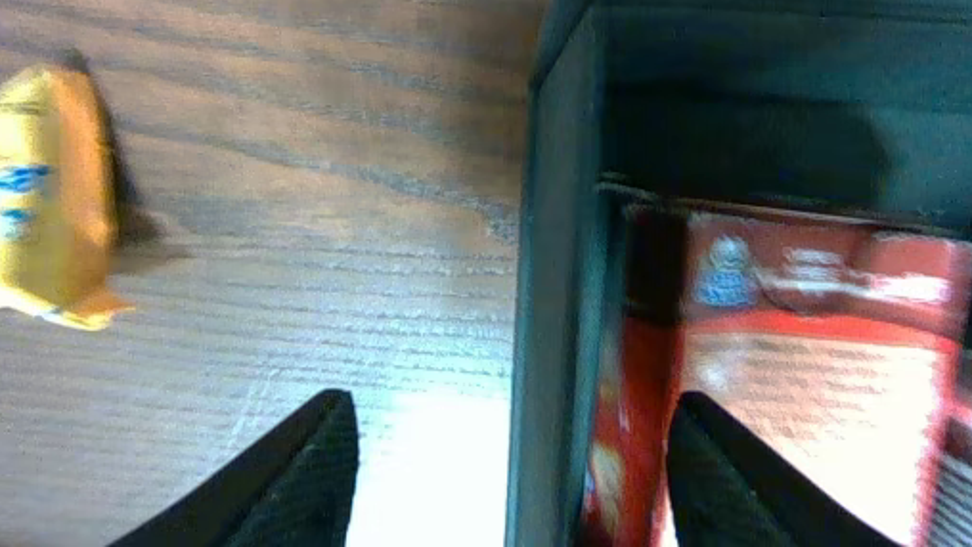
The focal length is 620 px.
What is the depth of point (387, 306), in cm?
16.2
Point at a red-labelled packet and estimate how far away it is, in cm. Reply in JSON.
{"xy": [829, 297], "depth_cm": 11.6}
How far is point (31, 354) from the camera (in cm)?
16.2
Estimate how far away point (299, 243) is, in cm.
16.1
